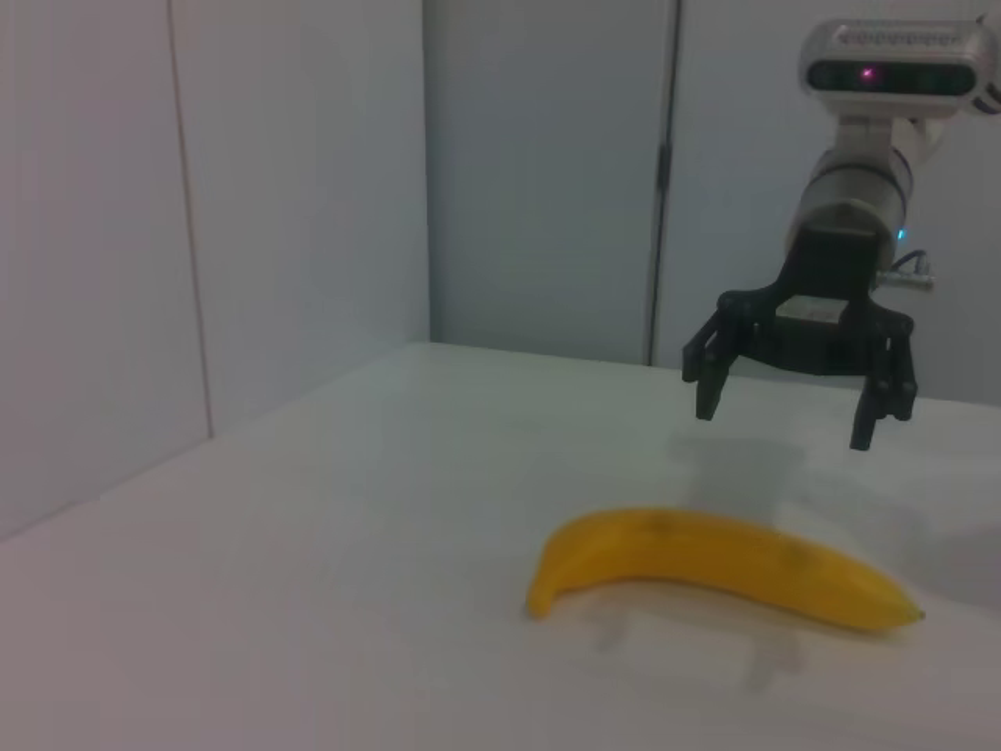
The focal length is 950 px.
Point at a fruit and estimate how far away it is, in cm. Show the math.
Location: (723, 568)
Endpoints: (540, 561), (887, 576)
Size in pixels = √((887 - 540)² + (576 - 561)²) = 347 px
Actual size ≈ 17.1 cm
Distance from the camera = focal length × actual size / size in pixels = 950 × 17.1 / 347 = 46.8 cm
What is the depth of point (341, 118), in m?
0.817
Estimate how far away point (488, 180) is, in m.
0.950
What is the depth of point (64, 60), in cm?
55.0
